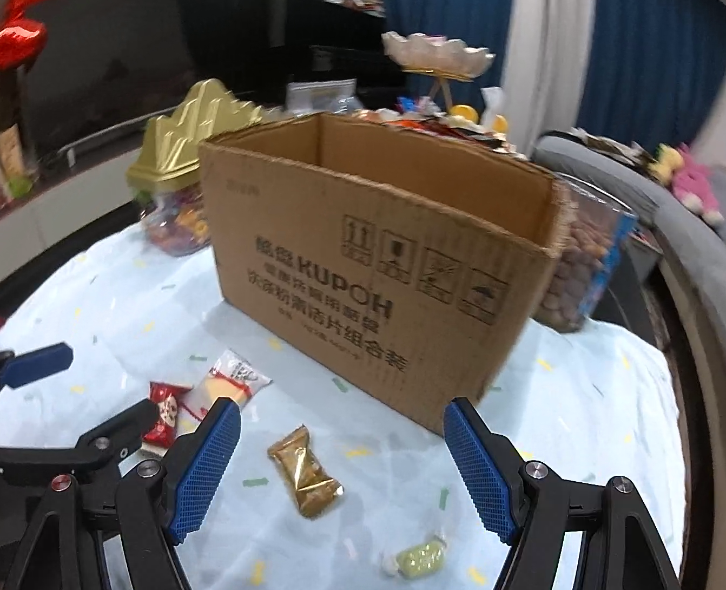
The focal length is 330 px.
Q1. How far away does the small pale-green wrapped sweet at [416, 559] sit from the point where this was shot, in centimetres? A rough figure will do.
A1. 14

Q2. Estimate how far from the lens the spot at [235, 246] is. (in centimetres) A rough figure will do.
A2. 23

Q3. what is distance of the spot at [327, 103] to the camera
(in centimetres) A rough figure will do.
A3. 55

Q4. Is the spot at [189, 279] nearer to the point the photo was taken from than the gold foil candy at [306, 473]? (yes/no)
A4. No

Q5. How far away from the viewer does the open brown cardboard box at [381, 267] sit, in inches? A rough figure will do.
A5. 6

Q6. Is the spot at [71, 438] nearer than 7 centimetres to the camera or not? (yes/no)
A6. No

